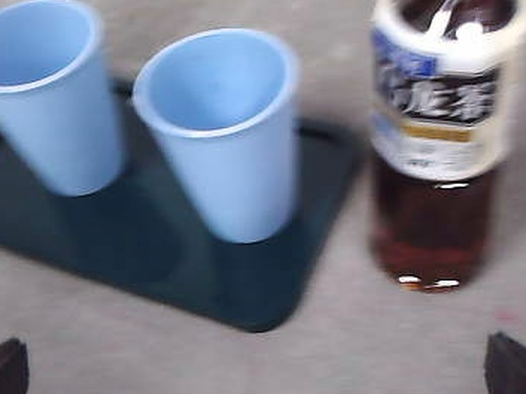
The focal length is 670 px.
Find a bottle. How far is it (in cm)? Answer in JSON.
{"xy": [450, 27], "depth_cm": 24.5}
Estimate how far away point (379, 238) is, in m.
0.367
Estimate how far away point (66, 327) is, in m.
0.388
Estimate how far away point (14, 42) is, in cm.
41.4
